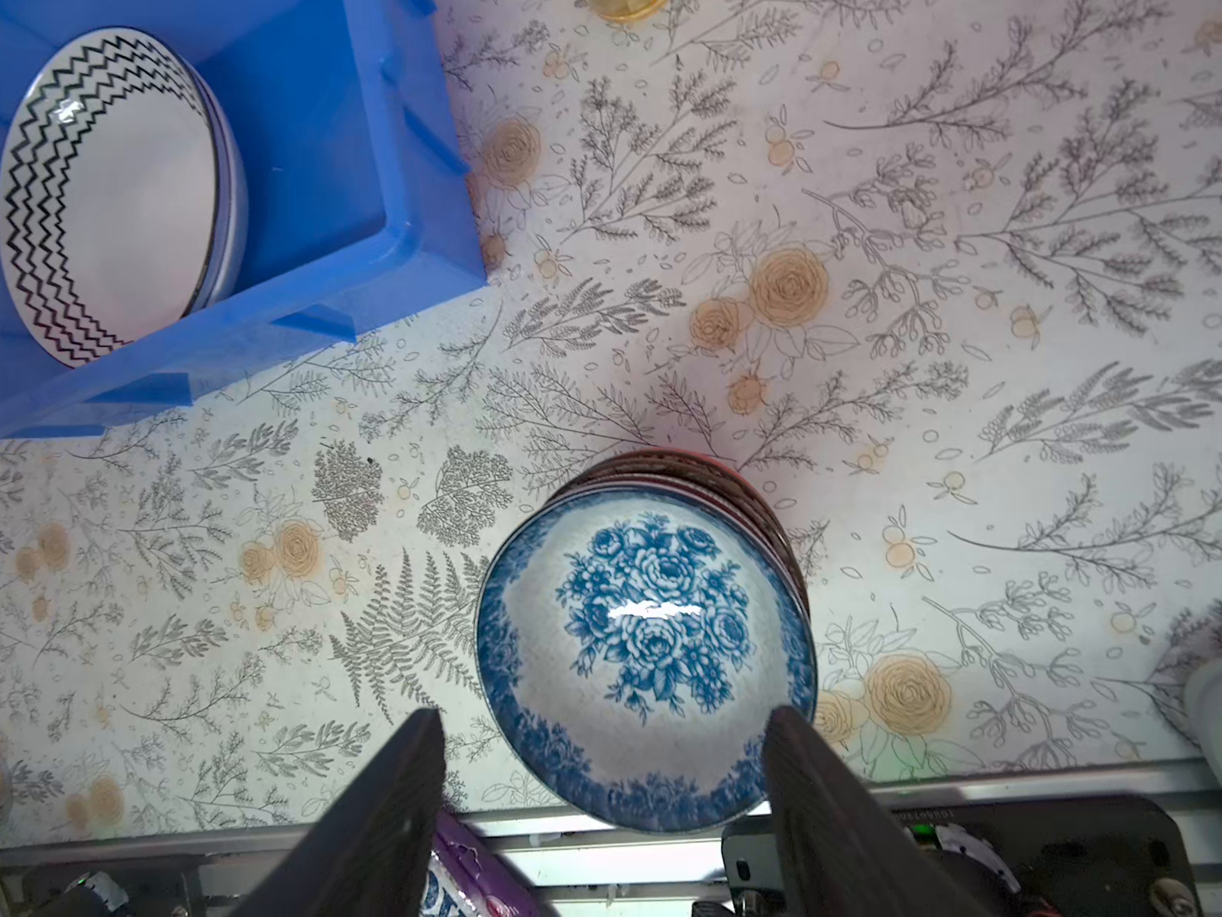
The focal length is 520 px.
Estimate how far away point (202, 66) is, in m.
0.37
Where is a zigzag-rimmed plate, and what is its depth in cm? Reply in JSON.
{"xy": [106, 176], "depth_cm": 37.3}
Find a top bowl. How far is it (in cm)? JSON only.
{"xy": [641, 616], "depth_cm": 22.2}
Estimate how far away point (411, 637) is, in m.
0.34
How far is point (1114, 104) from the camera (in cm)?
23.1
